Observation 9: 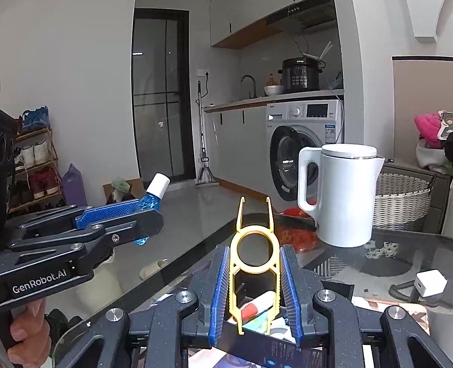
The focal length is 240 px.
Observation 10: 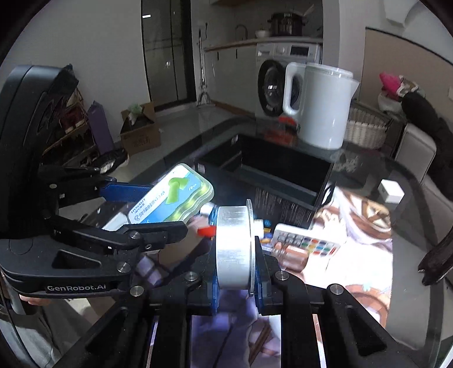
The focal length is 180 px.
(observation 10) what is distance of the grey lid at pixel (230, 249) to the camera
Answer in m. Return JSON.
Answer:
{"answer_m": 0.10}
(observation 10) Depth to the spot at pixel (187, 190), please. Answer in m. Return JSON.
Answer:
{"answer_m": 0.14}
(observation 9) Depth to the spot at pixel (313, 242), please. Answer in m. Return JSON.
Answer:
{"answer_m": 0.53}
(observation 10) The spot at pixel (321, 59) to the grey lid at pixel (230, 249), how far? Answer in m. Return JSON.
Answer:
{"answer_m": 1.32}
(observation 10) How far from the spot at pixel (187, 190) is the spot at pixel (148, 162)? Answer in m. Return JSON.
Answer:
{"answer_m": 1.30}
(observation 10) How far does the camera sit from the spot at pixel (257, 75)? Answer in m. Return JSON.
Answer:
{"answer_m": 1.35}
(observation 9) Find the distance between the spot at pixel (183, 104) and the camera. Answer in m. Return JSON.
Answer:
{"answer_m": 2.55}
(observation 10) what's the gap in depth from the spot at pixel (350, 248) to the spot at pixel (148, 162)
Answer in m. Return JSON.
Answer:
{"answer_m": 1.10}
